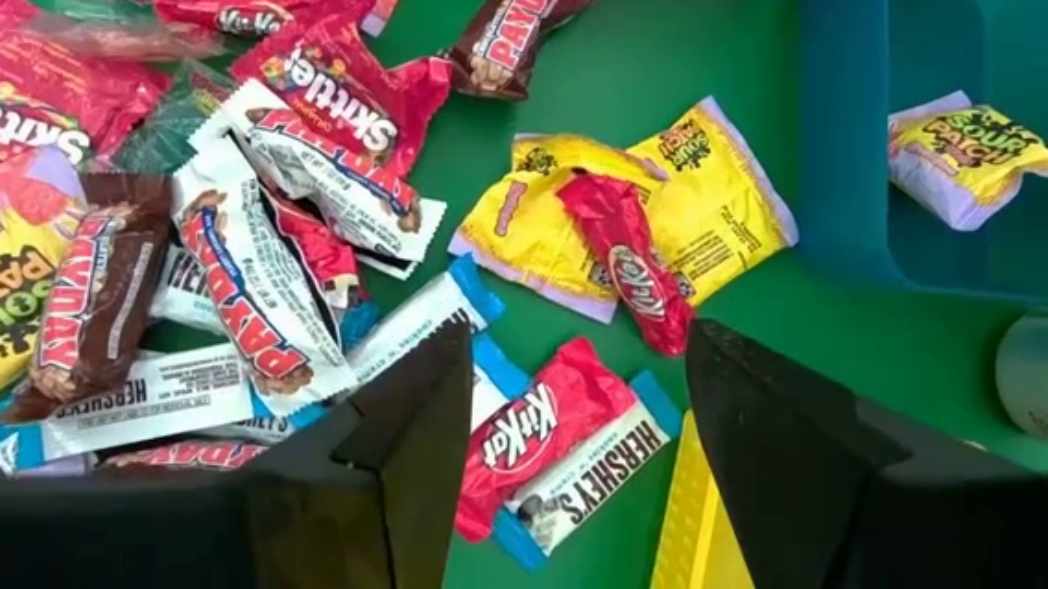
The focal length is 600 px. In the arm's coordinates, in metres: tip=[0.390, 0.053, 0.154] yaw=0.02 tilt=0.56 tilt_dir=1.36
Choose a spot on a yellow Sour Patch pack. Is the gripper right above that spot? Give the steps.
Yellow Sour Patch pack: pixel (6, 218)
Going straight down, the gripper lands at: (494, 363)
Offset right in the picture ≈ -0.186 m
Offset up in the picture ≈ 0.053 m
Picture right, in the arm's axes = (cos(yaw), sin(yaw)) = (cos(0.02), sin(0.02)) = (1.000, 0.020)
Picture up, in the arm's axes = (-sin(yaw), cos(yaw)) = (-0.020, 1.000)
Move = offset right × picture right + offset up × picture up = -0.186 × (1.000, 0.020) + 0.053 × (-0.020, 1.000) = (-0.187, 0.049) m
Target = tip + move = (0.390, 0.053) + (-0.187, 0.049) = (0.203, 0.102) m
Length of the move = √((-0.187)² + 0.049²) = 0.193 m
Lined up (within 0.02 m)? 0.193 ≥ 0.02, so no
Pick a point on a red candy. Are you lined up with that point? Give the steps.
Red candy: pixel (576, 397)
Going straight down, the gripper lands at: (494, 363)
Offset right in the picture ≈ 0.035 m
Offset up in the picture ≈ -0.014 m
Picture right, in the arm's axes = (cos(yaw), sin(yaw)) = (cos(0.02), sin(0.02)) = (1.000, 0.020)
Picture up, in the arm's axes = (-sin(yaw), cos(yaw)) = (-0.020, 1.000)
Move = offset right × picture right + offset up × picture up = 0.035 × (1.000, 0.020) + (-0.014) × (-0.020, 1.000) = (0.035, -0.013) m
Target = tip + move = (0.390, 0.053) + (0.035, -0.013) = (0.425, 0.040) m
Length of the move = √(0.035² + (-0.013)²) = 0.037 m
Lined up (within 0.02 m)? 0.037 ≥ 0.02, so no
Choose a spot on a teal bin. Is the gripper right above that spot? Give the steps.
Teal bin: pixel (952, 6)
Going straight down, the gripper lands at: (494, 363)
Offset right in the picture ≈ 0.246 m
Offset up in the picture ≈ 0.189 m
Picture right, in the arm's axes = (cos(yaw), sin(yaw)) = (cos(0.02), sin(0.02)) = (1.000, 0.020)
Picture up, in the arm's axes = (-sin(yaw), cos(yaw)) = (-0.020, 1.000)
Move = offset right × picture right + offset up × picture up = 0.246 × (1.000, 0.020) + 0.189 × (-0.020, 1.000) = (0.242, 0.194) m
Target = tip + move = (0.390, 0.053) + (0.242, 0.194) = (0.632, 0.247) m
Length of the move = √(0.242² + 0.194²) = 0.310 m
Lined up (within 0.02 m)? 0.310 ≥ 0.02, so no
